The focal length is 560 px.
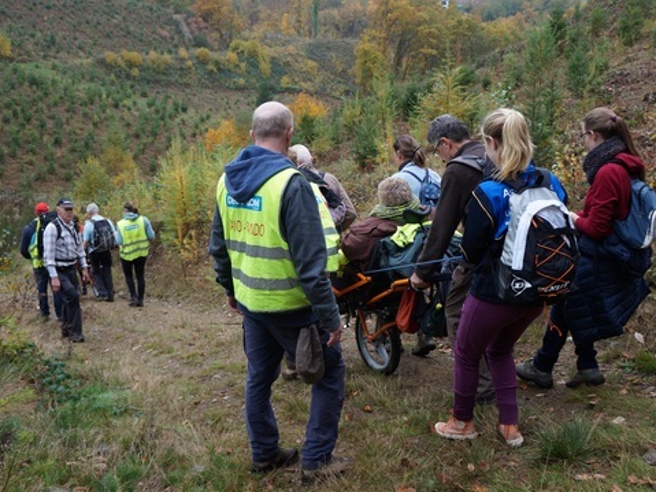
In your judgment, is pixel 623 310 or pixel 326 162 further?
pixel 326 162

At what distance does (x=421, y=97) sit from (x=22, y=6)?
54555 millimetres

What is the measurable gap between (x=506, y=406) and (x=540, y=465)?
1.33 feet

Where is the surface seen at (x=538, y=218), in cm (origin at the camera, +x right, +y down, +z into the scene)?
(114, -15, 296)

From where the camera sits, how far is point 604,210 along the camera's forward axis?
145 inches

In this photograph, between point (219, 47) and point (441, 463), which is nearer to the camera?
point (441, 463)

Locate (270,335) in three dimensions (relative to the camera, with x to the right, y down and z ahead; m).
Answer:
(-0.34, 0.53, 3.37)

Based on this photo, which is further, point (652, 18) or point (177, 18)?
point (177, 18)

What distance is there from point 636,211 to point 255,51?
65365 mm

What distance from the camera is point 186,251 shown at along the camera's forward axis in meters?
12.7

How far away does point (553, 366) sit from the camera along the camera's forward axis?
15.8 feet

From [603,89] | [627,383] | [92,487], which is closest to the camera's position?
[92,487]

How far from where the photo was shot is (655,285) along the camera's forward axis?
549 cm

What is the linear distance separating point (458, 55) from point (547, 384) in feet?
126

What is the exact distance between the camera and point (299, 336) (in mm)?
3164

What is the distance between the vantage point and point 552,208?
9.86 ft

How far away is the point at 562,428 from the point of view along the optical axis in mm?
3427

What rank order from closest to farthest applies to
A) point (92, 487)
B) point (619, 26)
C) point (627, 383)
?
point (92, 487) < point (627, 383) < point (619, 26)

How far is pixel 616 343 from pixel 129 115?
37.9 metres

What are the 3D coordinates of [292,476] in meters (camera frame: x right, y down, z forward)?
(-0.22, 1.45, 3.52)

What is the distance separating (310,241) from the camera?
9.68ft

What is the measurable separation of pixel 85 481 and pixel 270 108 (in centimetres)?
259

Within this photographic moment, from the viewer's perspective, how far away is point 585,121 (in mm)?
3823
